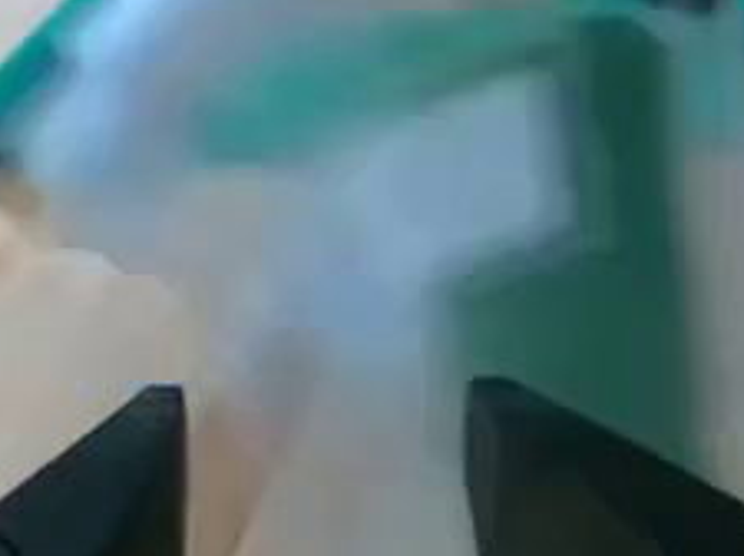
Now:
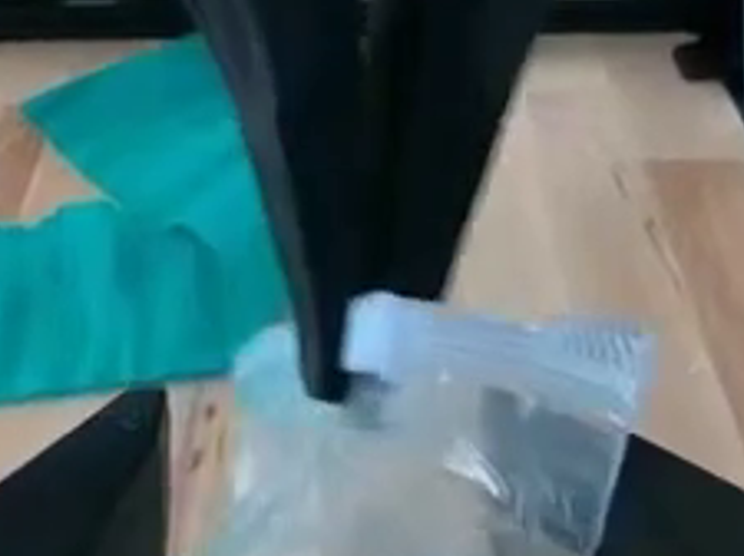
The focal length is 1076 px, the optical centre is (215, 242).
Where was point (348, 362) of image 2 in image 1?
moved
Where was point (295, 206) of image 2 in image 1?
moved
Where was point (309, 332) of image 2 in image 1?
moved
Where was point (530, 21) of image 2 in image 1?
moved
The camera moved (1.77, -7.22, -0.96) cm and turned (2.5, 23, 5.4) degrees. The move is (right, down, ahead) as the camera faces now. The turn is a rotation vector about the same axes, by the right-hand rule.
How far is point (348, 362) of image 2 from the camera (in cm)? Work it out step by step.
Same point in image 1: it moved, so can't triangulate
Depth by eye ~ 12.3 cm
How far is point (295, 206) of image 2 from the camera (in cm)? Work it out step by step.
Same point in image 1: it moved, so can't triangulate
Depth by eye ~ 12.5 cm
